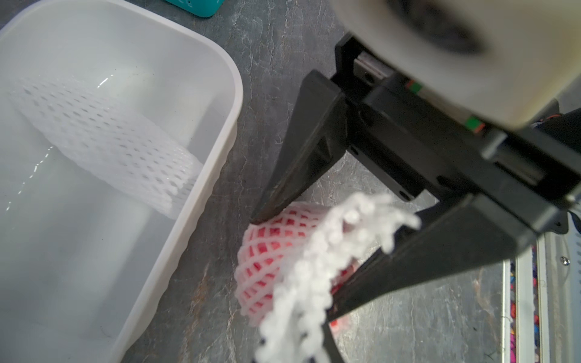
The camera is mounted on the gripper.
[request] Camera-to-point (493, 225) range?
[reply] ~6.1 centimetres.
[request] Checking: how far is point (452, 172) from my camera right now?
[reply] ~6.9 centimetres.
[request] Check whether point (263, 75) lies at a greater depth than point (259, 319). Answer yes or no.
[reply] Yes.
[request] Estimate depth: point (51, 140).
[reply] ~14.8 centimetres.
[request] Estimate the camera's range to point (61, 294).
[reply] ~15.7 centimetres.
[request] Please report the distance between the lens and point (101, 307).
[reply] ~15.9 centimetres.
